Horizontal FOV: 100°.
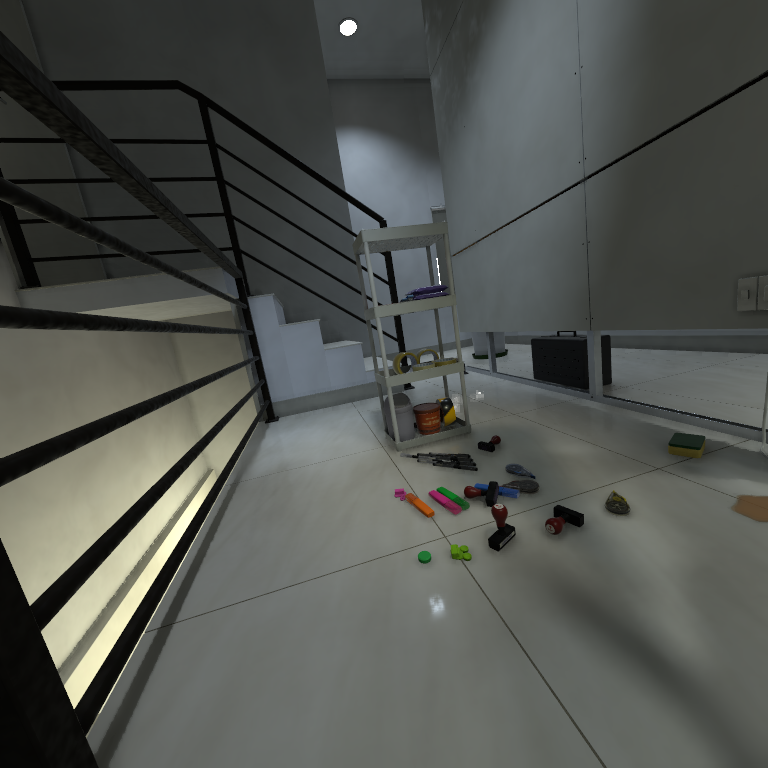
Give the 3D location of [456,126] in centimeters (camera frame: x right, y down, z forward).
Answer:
(46.1, -163.8, 204.6)

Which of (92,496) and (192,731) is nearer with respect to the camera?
(192,731)

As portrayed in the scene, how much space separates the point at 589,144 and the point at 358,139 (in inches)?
125.75

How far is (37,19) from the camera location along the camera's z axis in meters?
2.183

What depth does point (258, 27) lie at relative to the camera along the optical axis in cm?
247.9

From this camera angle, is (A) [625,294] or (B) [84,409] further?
(B) [84,409]

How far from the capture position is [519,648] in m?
0.457

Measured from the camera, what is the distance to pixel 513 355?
2.957 m

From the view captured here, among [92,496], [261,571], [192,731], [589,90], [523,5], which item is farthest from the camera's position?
[92,496]

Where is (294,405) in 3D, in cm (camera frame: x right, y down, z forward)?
(-57.4, 13.8, 206.5)

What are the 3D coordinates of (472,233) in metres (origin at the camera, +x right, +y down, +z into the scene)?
(0.580, -0.986, 2.108)

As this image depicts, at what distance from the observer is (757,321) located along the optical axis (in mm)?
831

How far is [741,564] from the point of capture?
529mm

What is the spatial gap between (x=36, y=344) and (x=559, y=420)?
261.3 cm

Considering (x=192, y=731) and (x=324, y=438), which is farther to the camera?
(x=324, y=438)

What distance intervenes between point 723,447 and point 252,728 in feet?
4.014

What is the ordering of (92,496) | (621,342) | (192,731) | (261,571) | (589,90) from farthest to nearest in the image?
(621,342)
(92,496)
(589,90)
(261,571)
(192,731)

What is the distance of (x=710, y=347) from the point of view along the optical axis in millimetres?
1917

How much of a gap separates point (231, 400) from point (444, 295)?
318.9 cm

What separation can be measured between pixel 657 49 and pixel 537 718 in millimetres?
1586

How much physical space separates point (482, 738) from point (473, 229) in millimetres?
2269

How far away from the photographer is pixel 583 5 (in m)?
1.111

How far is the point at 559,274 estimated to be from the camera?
1451mm
